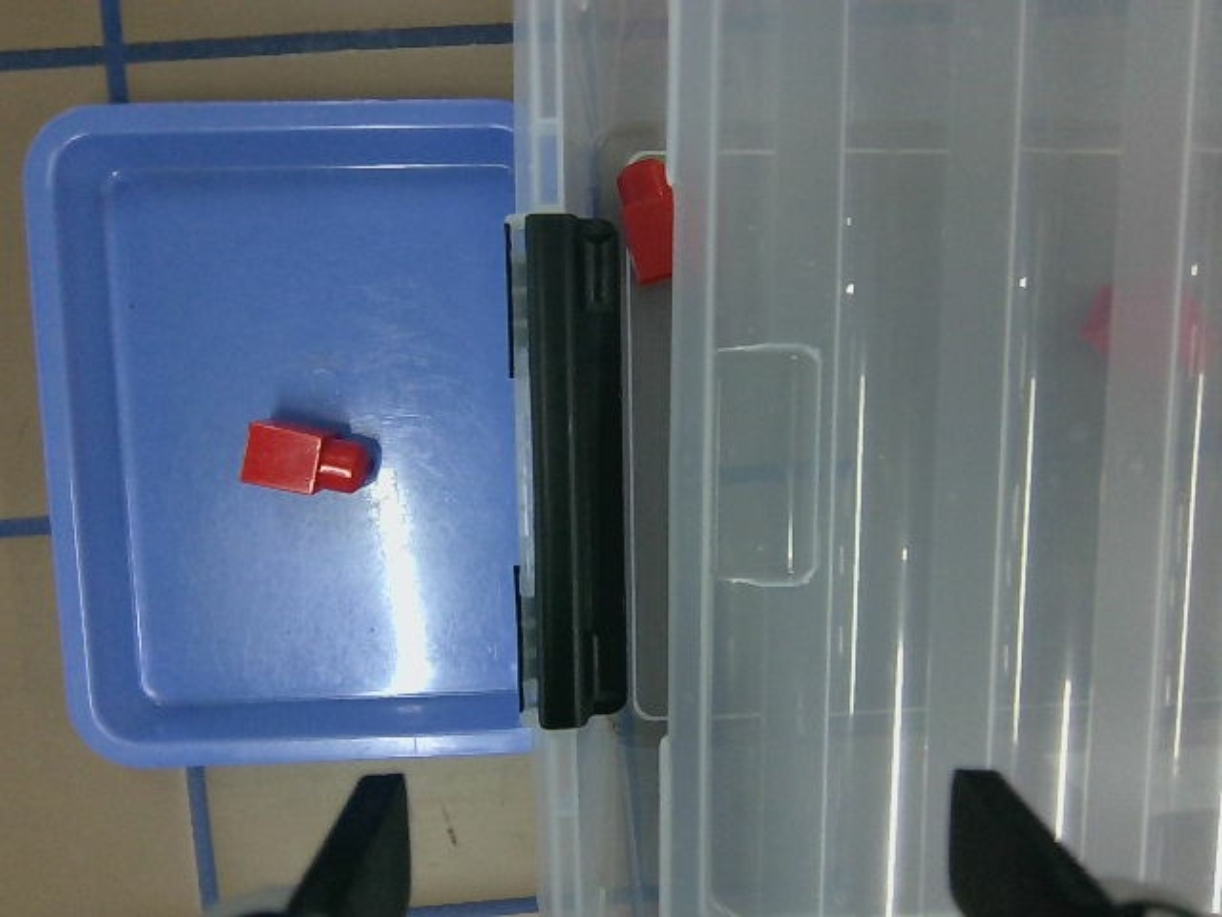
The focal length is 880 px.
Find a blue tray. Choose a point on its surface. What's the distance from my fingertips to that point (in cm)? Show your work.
Where the fingertips would meet: pixel (684, 779), depth ≈ 16.0 cm
Blue tray: pixel (243, 262), depth ≈ 45.9 cm
Forward = object depth − fingertip depth = 45.9 − 16.0 = 29.9 cm
Right of the fingertips ≈ -20.7 cm
Down from the fingertips ≈ -16.0 cm
Straight-line distance = √(forward² + right² + down²) = √(29.9² + (-20.7)² + (-16.0)²) = 39.7 cm
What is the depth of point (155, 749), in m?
0.456
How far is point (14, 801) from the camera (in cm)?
48.2
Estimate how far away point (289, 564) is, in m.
0.475
